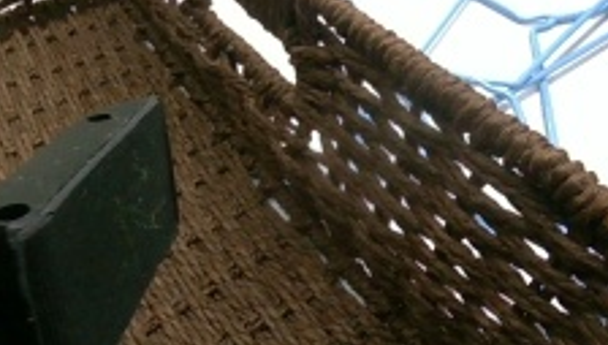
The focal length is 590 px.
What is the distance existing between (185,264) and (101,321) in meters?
0.172

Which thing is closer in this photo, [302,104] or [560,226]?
[560,226]

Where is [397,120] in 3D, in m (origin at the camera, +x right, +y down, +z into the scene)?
(0.027, -0.015, 0.169)

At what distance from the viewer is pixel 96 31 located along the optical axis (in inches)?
14.50

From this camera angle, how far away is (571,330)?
0.441ft

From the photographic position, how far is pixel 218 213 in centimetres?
26.6

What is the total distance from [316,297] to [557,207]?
4.98 inches

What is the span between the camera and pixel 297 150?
0.227 metres

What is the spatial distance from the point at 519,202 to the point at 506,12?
0.275m

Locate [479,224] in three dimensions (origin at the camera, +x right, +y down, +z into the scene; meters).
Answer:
(0.046, 0.014, 0.151)

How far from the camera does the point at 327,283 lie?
0.237 meters

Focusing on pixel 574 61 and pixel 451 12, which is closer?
pixel 574 61

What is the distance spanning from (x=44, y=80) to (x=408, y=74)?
0.807 feet

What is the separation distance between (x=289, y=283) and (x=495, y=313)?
10.0cm

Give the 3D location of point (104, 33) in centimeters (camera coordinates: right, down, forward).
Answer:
(-11.5, -8.1, 36.3)

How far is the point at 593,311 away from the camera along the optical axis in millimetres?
126

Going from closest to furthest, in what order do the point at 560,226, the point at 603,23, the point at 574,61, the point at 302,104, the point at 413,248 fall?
the point at 560,226
the point at 413,248
the point at 302,104
the point at 574,61
the point at 603,23

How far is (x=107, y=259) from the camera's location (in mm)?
80

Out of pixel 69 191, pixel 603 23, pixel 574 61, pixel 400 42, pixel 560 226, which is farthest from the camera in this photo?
pixel 603 23

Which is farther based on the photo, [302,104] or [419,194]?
[302,104]

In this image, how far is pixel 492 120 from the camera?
0.438 ft

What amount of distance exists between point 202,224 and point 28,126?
11.3cm

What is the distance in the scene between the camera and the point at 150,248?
9.2cm
